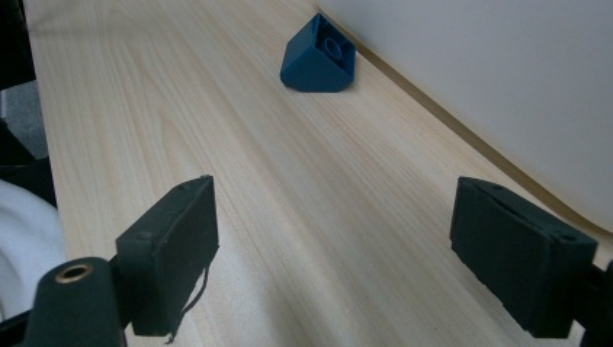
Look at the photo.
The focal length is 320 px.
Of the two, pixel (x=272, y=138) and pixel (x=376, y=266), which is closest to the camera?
pixel (x=376, y=266)
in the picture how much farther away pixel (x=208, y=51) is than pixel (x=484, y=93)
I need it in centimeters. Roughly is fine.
9
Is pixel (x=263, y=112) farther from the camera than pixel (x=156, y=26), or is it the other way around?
pixel (x=156, y=26)
